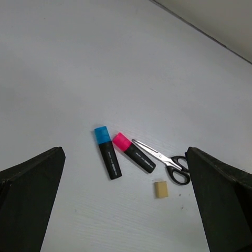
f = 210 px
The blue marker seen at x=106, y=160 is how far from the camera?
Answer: ~0.394 m
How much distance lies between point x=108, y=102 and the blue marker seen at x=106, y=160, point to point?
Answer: ~0.127 m
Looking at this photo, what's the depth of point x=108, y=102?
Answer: ~0.446 m
